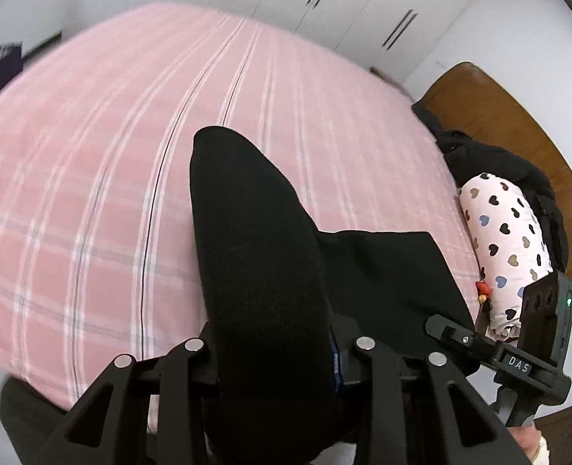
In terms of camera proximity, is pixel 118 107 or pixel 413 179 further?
pixel 413 179

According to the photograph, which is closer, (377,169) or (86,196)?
(86,196)

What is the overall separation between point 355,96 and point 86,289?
1.05 meters

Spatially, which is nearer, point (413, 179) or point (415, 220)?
point (415, 220)

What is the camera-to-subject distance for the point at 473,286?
1.973 ft

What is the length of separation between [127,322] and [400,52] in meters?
2.68

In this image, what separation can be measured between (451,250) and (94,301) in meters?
0.82

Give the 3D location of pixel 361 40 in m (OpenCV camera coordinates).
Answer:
(0.702, -1.747, 1.638)

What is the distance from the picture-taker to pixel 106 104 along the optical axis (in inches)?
12.85

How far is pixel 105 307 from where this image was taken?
0.21 m

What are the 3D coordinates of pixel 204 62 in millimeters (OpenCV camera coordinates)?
(-222, -469, 528)

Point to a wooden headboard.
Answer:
(520, 109)

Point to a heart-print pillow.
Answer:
(504, 237)

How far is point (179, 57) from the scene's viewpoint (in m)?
0.50

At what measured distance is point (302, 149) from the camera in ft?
1.62

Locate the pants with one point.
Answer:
[257, 277]

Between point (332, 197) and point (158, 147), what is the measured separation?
0.32 m

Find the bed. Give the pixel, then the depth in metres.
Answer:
(101,154), 0.284 metres

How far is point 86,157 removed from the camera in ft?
0.88

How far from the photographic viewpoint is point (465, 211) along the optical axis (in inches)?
30.85

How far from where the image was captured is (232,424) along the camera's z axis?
0.198 ft
